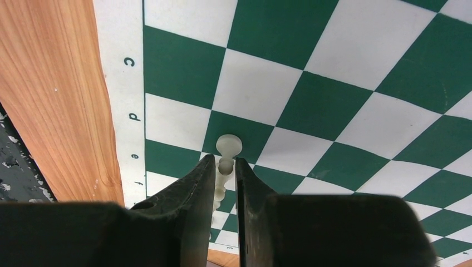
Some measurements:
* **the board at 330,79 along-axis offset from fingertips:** 10 mm
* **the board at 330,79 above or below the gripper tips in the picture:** above
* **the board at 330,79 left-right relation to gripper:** right
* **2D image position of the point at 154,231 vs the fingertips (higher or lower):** lower
